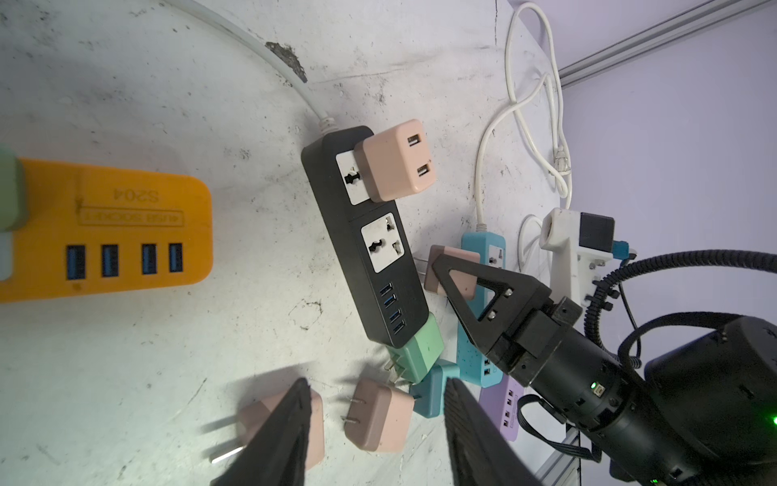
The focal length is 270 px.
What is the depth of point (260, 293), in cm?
17.9
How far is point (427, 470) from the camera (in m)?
0.27
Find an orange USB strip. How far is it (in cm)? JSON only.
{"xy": [117, 230], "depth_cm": 11.4}
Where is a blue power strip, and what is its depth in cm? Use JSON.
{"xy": [487, 244], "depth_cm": 30.8}
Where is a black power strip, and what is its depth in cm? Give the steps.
Position in the image: (365, 228)
Edge pixels: (332, 132), (401, 346)
Span in pixels = √((401 - 332)² + (346 - 132)²) = 225 px
Real span ≈ 15.7 cm
Distance from the camera = focal length · real span / span in pixels = 270 · 15.7 / 225 = 18.8 cm
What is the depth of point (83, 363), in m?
0.13
